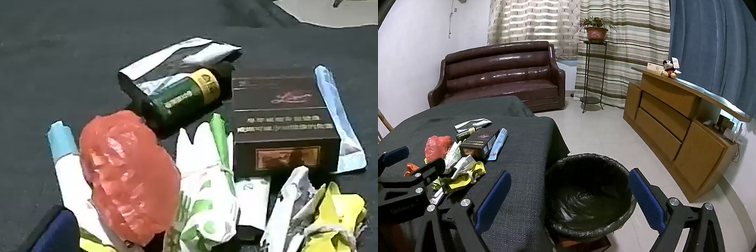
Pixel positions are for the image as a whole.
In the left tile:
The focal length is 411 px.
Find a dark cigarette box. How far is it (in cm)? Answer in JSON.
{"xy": [285, 126], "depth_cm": 20.0}
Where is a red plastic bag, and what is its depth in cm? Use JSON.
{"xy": [129, 179], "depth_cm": 14.5}
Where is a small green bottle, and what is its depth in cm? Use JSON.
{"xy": [185, 95], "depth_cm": 23.6}
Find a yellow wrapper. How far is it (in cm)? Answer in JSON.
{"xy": [325, 245], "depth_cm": 15.6}
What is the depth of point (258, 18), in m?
0.46
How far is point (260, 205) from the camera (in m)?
0.17
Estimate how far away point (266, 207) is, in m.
0.18
